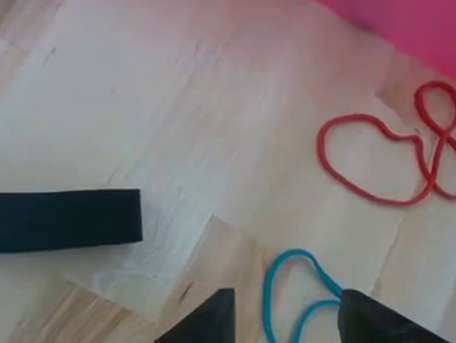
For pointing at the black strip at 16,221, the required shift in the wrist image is up.
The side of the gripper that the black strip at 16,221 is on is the left.
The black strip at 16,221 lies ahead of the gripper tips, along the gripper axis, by 3.1 cm.
